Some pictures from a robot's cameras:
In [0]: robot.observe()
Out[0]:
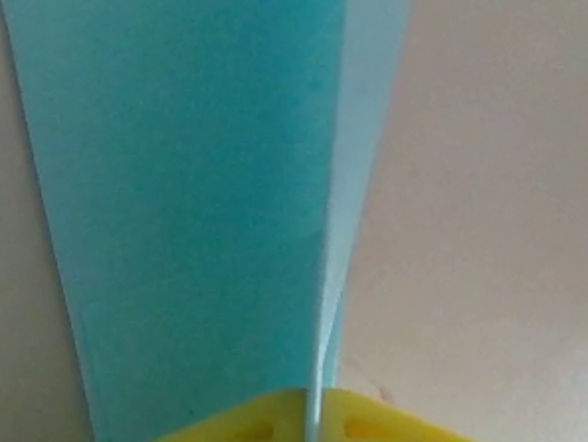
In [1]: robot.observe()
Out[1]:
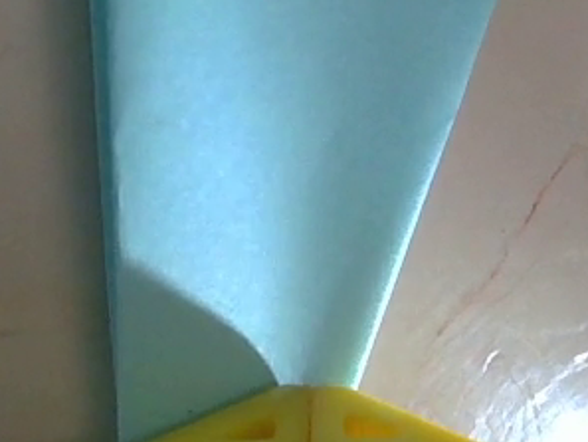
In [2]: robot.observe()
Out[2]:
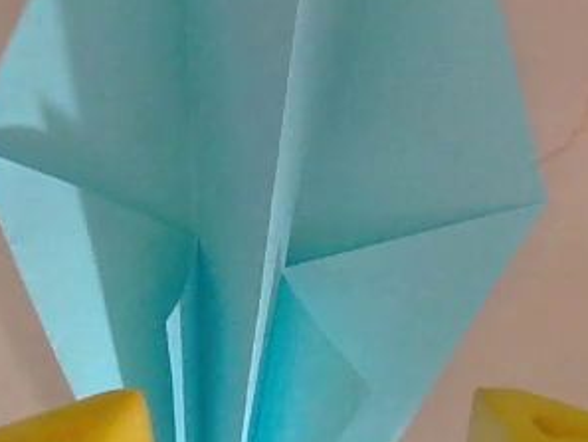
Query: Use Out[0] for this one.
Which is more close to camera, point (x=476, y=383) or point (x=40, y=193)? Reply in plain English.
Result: Measured from the camera, the closer of point (x=476, y=383) and point (x=40, y=193) is point (x=40, y=193).
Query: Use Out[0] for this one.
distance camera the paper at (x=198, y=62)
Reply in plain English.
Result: Looking through the camera, the paper at (x=198, y=62) is about 0.106 meters away.
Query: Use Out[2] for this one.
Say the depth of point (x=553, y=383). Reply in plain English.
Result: The scene depth at point (x=553, y=383) is 0.187 meters.
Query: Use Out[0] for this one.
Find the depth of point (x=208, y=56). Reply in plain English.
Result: The camera is separated from point (x=208, y=56) by 0.107 meters.
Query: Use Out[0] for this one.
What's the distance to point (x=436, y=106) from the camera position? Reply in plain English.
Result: Measured from the camera, point (x=436, y=106) is 0.129 meters away.
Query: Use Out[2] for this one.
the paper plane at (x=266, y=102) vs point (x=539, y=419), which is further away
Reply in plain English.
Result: Comparing how far the paper plane at (x=266, y=102) and point (x=539, y=419) are from the camera, the farther is the paper plane at (x=266, y=102).
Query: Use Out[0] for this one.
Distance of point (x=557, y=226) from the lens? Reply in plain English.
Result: Point (x=557, y=226) lies at roughly 0.145 meters from the camera.
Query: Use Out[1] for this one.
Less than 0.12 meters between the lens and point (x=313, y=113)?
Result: Yes
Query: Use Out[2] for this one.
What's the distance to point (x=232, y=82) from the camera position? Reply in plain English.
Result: The range from the camera to point (x=232, y=82) is 0.161 meters.
